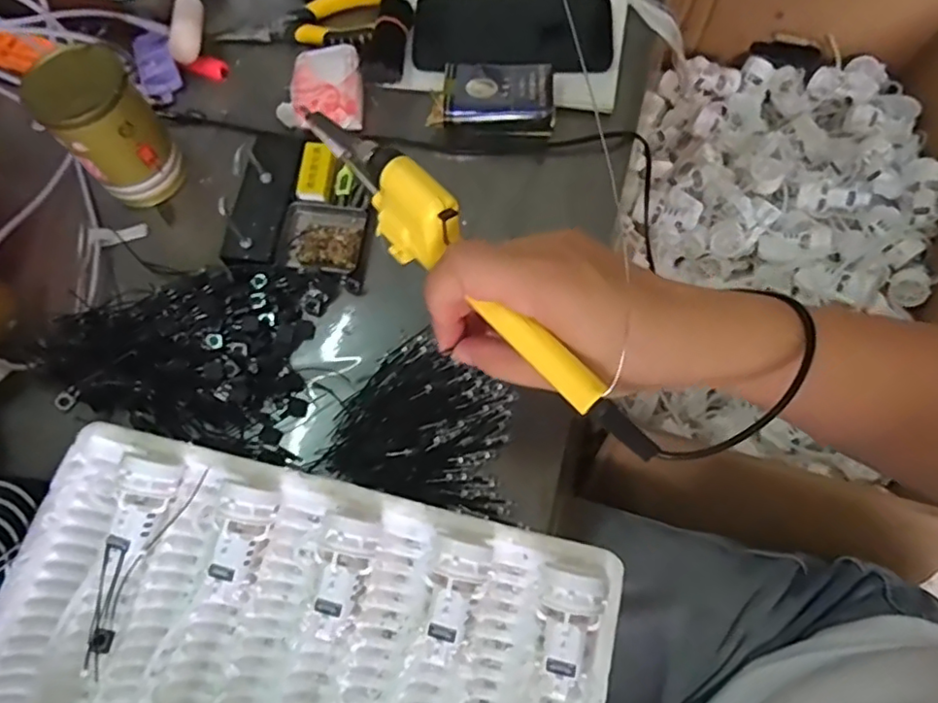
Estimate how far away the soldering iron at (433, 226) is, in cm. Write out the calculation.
Edge pixels: (302, 113), (658, 453)
Actual size parallel to the image plane ≈ 22.8 cm
Size in the image = √((658 − 302)² + (453 − 113)²) = 492 px
Focal length ≈ 610 px
Distance = focal length × actual size ÷ size in the image = 610 × 22.8 ÷ 492 = 28.3 cm
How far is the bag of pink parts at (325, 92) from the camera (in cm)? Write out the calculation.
Edge pixels: (276, 110), (363, 110)
Actual size parallel to the image plane ≈ 7.3 cm
Size in the image = 363 − 276 = 87 px
Distance = focal length × actual size ÷ size in the image = 610 × 7.3 ÷ 87 = 51.2 cm
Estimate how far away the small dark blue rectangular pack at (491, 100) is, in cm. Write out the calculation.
Edge pixels: (434, 100), (553, 102)
Actual size parallel to the image plane ≈ 9.6 cm
Size in the image = √((553 − 434)² + (102 − 100)²) = 119 px
Distance = focal length × actual size ÷ size in the image = 610 × 9.6 ÷ 119 = 49.2 cm
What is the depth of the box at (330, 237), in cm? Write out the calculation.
Edge pixels: (284, 231), (363, 243)
Actual size parallel to the image plane ≈ 6.1 cm
Size in the image = √((363 − 284)² + (243 − 231)²) = 80 px
Distance = focal length × actual size ÷ size in the image = 610 × 6.1 ÷ 80 = 46.5 cm
